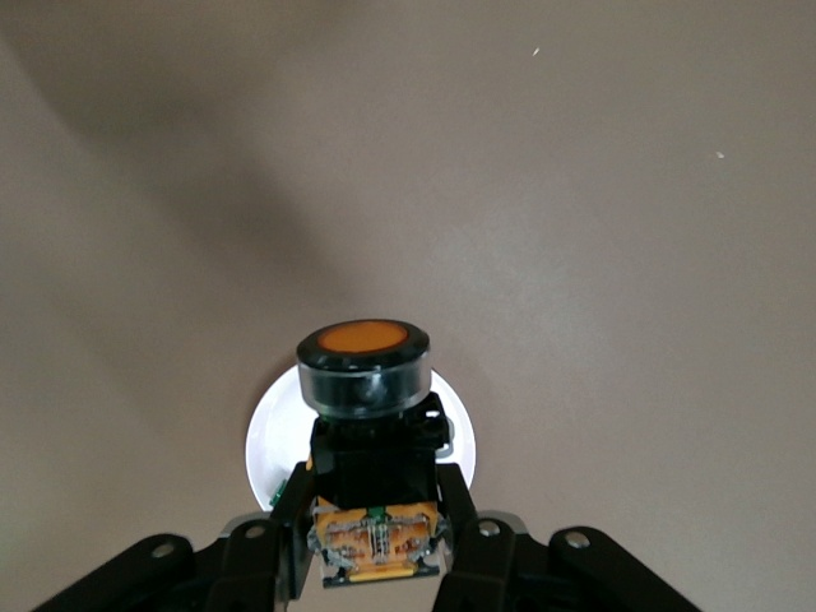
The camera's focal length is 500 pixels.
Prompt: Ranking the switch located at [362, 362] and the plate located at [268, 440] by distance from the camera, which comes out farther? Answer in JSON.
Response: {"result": "plate"}

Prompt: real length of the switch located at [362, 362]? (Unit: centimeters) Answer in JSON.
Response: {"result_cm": 7.1}

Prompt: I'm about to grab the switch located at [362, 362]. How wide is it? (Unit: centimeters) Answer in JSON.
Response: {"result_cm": 3.5}

